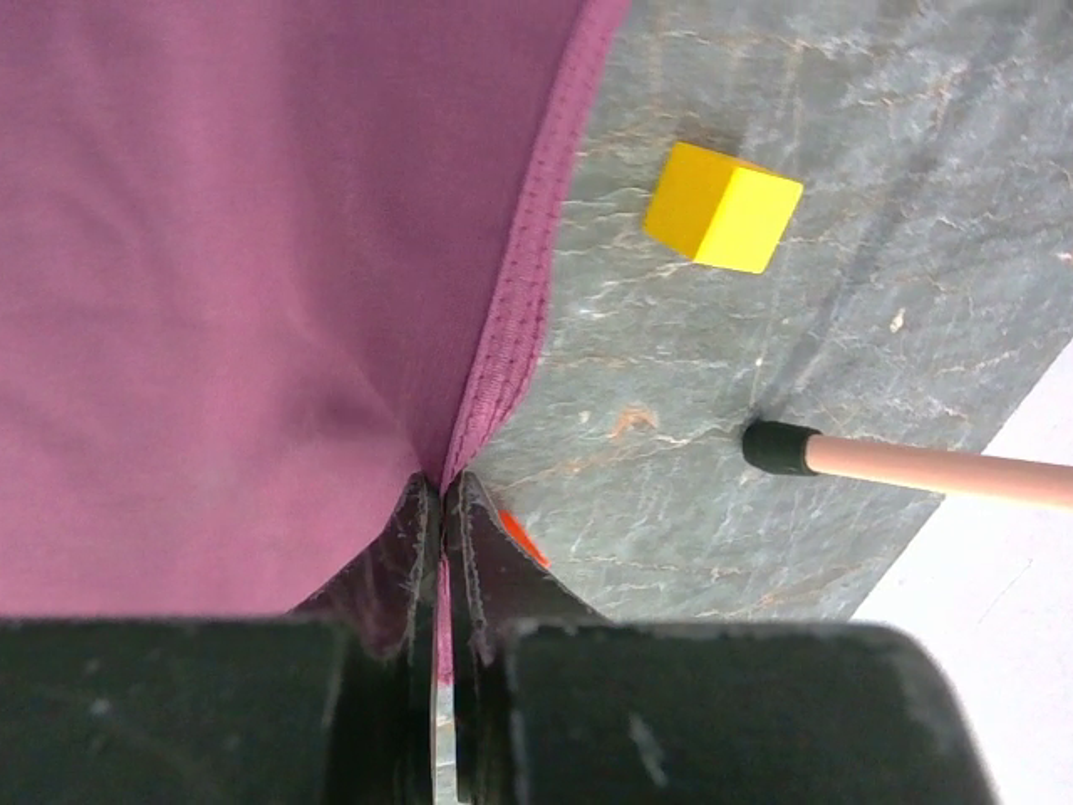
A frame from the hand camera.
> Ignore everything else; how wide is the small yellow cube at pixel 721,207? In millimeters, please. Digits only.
35
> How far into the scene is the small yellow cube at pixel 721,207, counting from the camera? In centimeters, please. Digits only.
18.1
